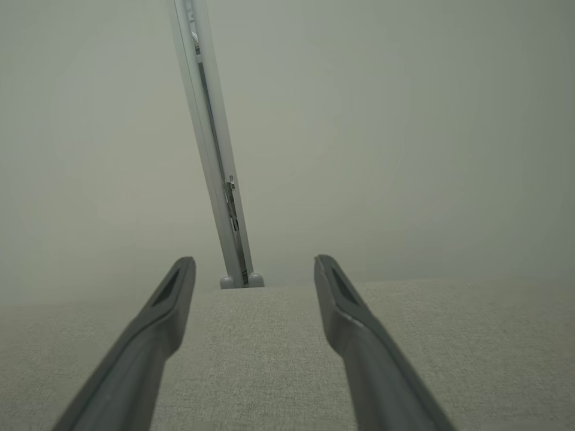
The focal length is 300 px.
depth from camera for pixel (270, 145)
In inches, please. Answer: 25.5 inches
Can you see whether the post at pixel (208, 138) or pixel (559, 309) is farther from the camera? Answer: The post at pixel (208, 138)
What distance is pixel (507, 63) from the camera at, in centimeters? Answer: 56.0 centimeters
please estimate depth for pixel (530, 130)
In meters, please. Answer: 0.588 meters
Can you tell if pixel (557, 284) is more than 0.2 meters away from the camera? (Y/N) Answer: Y
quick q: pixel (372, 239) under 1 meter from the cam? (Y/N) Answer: Y
